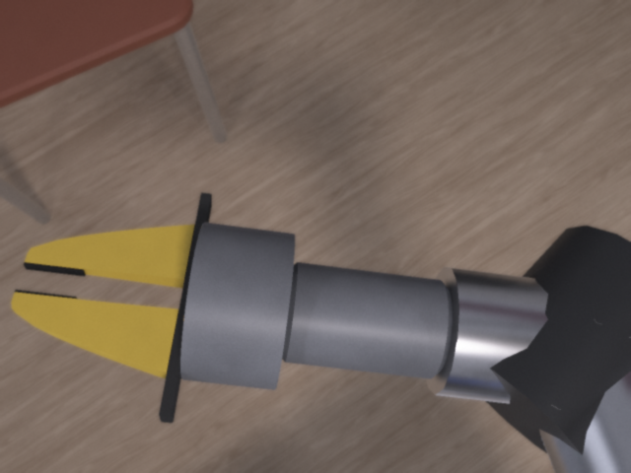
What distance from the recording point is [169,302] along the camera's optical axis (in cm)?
129.4

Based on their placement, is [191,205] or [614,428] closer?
[614,428]

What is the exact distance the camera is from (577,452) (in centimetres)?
30.6

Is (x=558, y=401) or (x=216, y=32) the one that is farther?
(x=216, y=32)

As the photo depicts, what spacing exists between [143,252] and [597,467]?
23.1 centimetres

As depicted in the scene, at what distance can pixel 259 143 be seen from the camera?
1.372 metres

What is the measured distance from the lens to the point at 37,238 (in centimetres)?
132.4

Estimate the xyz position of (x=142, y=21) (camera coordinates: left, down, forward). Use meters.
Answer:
(0.235, -0.292, 0.924)

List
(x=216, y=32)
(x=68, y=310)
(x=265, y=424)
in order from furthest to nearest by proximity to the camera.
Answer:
(x=216, y=32)
(x=265, y=424)
(x=68, y=310)

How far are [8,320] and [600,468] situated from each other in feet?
3.990

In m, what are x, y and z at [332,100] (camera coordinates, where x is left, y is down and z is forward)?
(-0.035, -0.280, 1.395)

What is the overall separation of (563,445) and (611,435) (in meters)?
0.023

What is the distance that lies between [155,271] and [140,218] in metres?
1.038

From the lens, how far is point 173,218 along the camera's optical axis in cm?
133.4

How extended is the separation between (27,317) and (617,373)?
0.886 ft

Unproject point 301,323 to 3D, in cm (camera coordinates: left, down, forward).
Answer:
(0.7, 4.0, 31.2)

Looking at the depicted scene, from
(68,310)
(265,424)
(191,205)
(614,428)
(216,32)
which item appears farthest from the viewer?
(216,32)

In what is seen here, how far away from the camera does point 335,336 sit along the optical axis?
1.030 ft

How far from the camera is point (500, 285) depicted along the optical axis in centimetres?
32.6

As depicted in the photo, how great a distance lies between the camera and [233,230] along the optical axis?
0.322 metres

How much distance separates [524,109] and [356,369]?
1180 mm

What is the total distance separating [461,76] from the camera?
1.407 meters

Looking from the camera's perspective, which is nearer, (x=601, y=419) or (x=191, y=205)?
(x=601, y=419)
